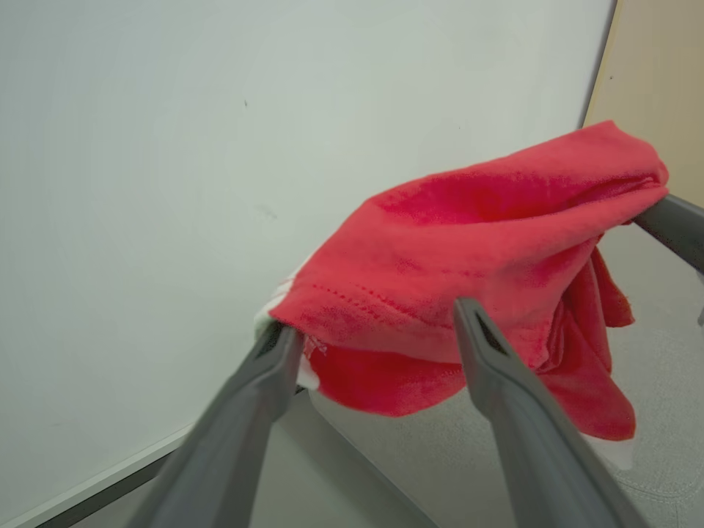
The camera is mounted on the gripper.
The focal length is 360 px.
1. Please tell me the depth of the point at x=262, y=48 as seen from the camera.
20.5 inches
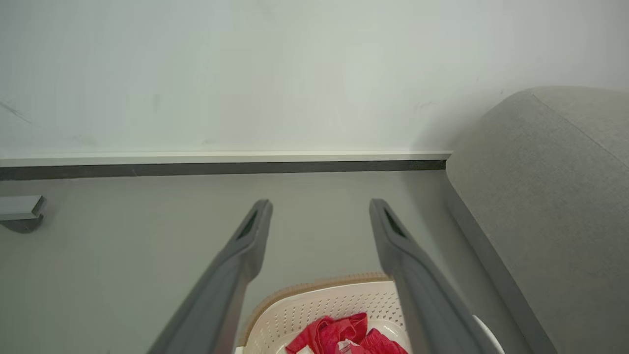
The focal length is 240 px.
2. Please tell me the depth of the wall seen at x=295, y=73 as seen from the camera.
18.2 inches
